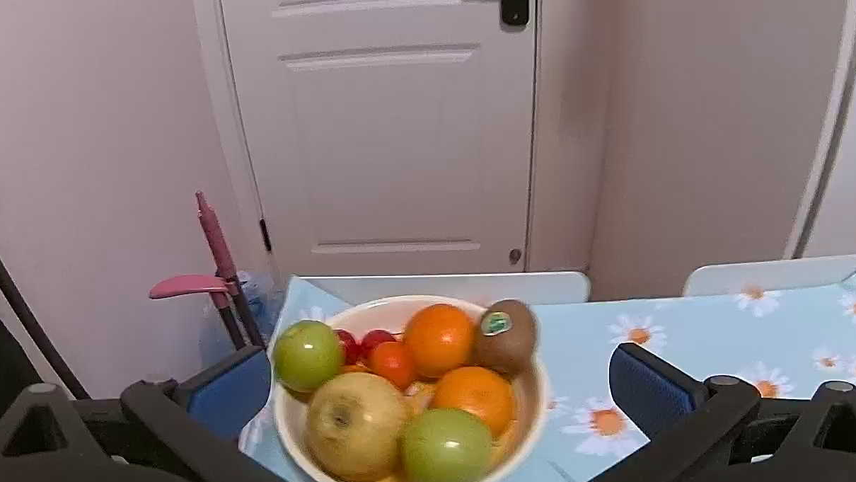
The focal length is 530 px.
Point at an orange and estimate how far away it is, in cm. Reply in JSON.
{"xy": [473, 398], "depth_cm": 34.6}
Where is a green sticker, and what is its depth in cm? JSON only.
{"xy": [496, 323], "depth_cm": 38.4}
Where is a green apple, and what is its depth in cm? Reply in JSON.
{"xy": [447, 449], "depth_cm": 29.6}
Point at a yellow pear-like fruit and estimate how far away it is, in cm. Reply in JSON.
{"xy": [356, 425], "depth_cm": 31.0}
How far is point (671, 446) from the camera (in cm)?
7.2
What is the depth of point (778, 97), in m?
0.545
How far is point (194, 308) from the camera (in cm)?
116.5
